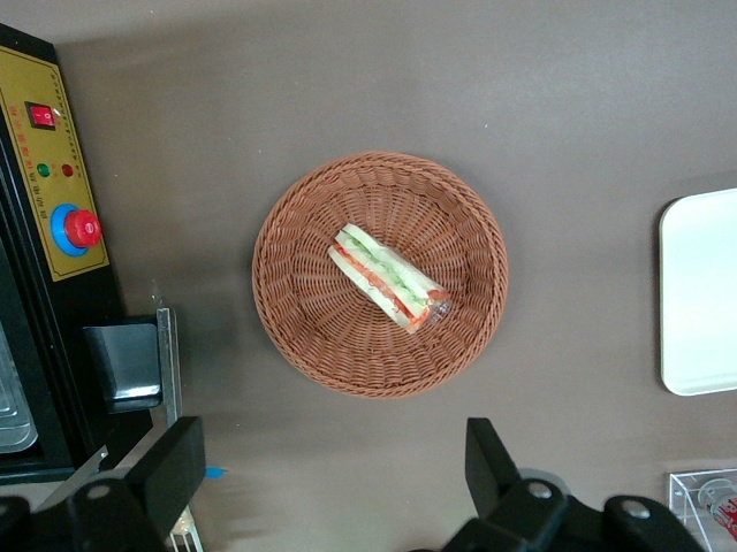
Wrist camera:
(1) If the hand keeps moving straight where it points, how far until the fingertips are level with the basket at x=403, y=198? Give it in centimeters.
Solution: 38.6 centimetres
(2) Based on this wrist cam shot, is the basket left of where the TCP is now? (Y/N)
Solution: N
(3) Where is the basket vertically relative to where my hand is pointing, in the wrist camera image? Give it in centimeters.
Solution: up: 8.9 centimetres
